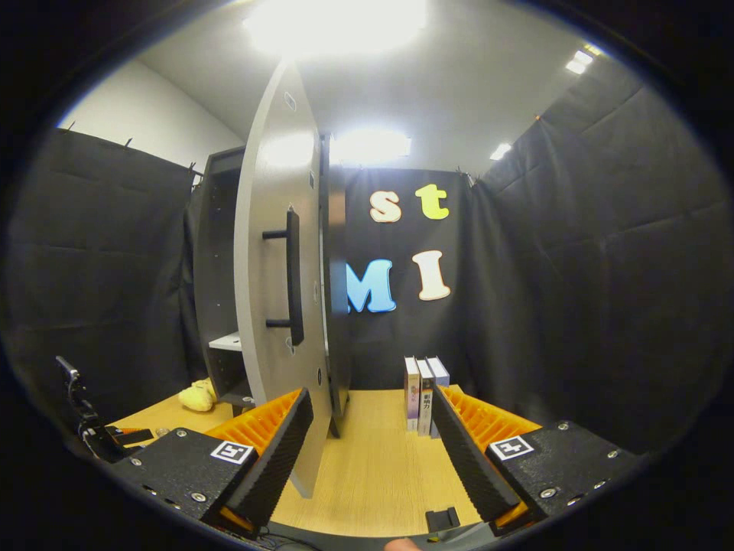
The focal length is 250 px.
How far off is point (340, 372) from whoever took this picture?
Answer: approximately 60.6 cm
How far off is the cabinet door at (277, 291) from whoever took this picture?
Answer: approximately 25.0 cm
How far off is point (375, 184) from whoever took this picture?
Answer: approximately 136.1 cm
